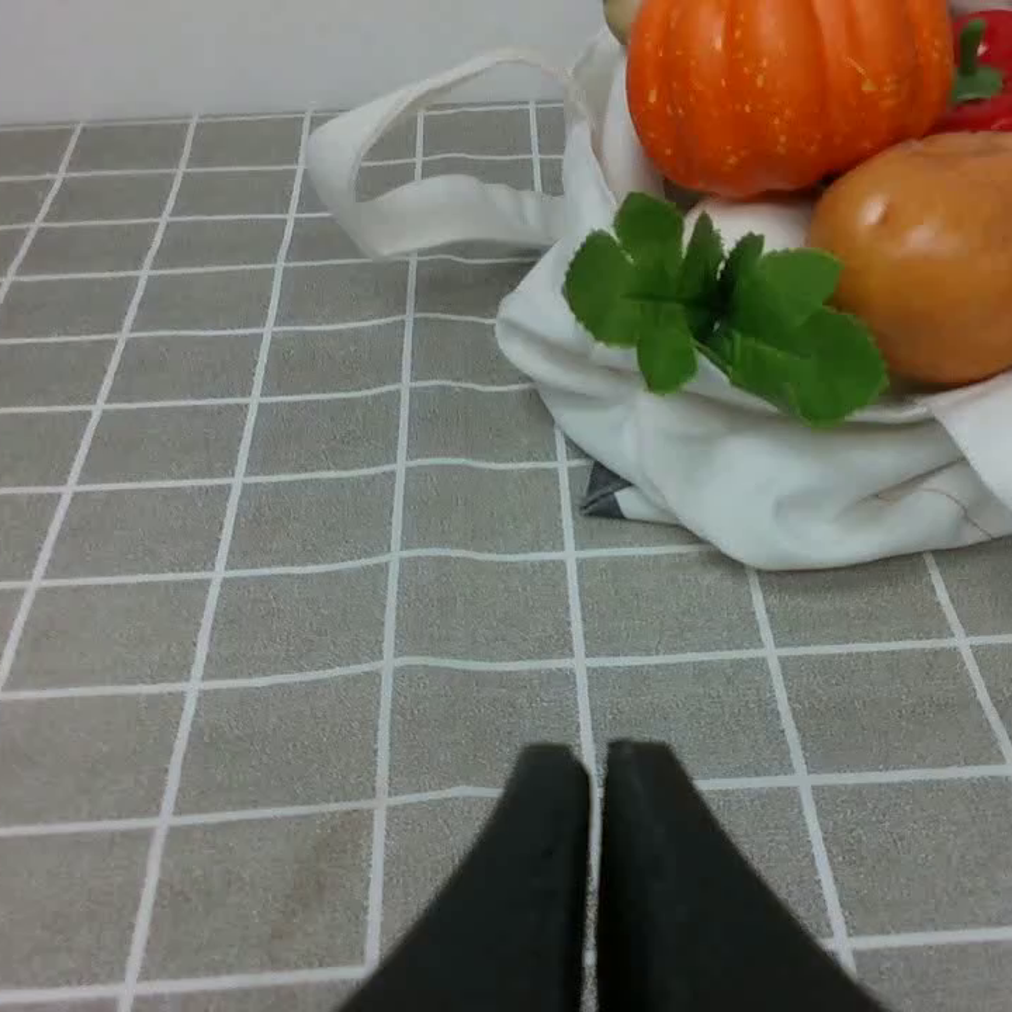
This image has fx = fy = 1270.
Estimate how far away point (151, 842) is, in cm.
27.7
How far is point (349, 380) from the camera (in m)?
0.403
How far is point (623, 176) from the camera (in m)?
0.365
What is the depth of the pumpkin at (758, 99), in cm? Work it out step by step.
Physical size ≈ 8.1 cm
Endpoints: (627, 99), (948, 99)
Size in the image = 948 - 627 = 321 px
Distance = focal length × physical size / size in the image = 1270 × 8.1 / 321 = 32.0 cm
